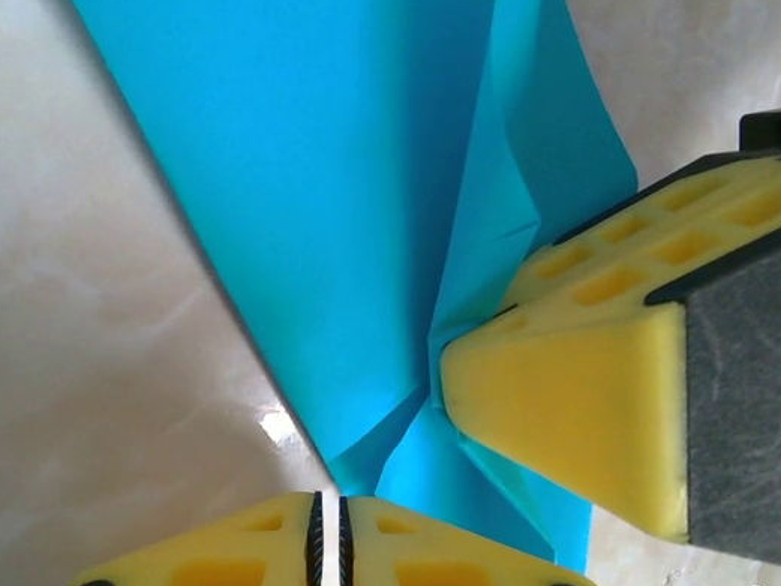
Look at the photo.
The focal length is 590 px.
(1) Give the vertical distance between the gripper's pointing direction and the teal paper near x=372, y=119 in the hand-mounted camera view.
Solution: 2.2 in up
(2) Robot self-check: advance 0.88 in in gripper direction; still short of the teal paper near x=372, y=119? Return a boolean.
Solution: true
